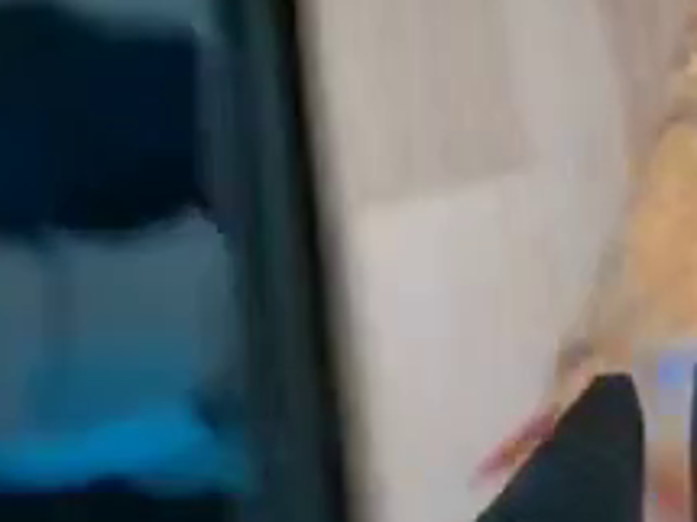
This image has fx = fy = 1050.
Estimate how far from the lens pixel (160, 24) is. 10.7 inches
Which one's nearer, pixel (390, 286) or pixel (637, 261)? Pixel (637, 261)
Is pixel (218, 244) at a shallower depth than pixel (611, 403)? No
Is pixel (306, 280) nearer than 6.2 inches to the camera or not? No
